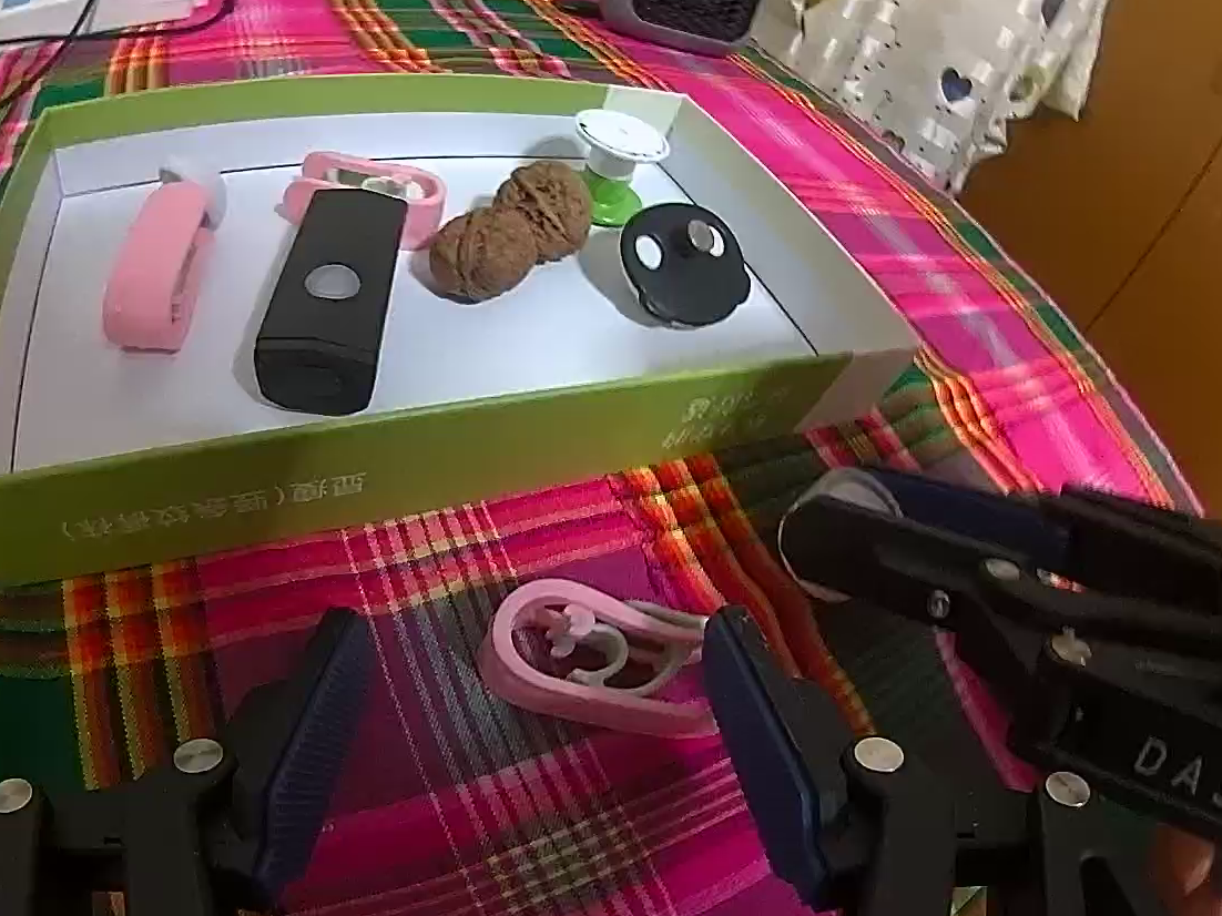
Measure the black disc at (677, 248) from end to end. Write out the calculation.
True size ≈ 4.1 cm
Endpoints: (658, 204), (712, 326)
Size in pixels = sqrt((712 - 658)^2 + (326 - 204)^2) = 133 px
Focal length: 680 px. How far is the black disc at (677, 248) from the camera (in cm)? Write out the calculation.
Depth = focal length * true size / size in pixels = 680 * 4.1 / 133 = 21.0 cm
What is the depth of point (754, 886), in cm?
10.9
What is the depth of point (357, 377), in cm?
14.1
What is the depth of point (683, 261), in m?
0.199
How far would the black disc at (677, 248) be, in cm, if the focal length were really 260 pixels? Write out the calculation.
Depth = focal length * true size / size in pixels = 260 * 4.1 / 133 = 8.0 cm
